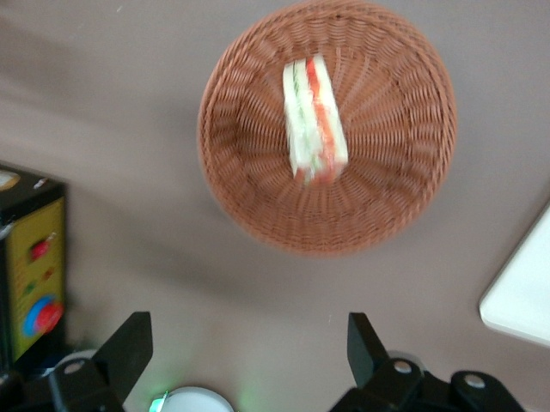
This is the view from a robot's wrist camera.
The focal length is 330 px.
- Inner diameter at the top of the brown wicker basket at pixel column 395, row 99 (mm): 274 mm
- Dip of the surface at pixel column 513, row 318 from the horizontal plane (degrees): 1 degree
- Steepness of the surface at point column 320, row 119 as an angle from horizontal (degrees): 51 degrees
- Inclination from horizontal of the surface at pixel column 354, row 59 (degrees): 5 degrees
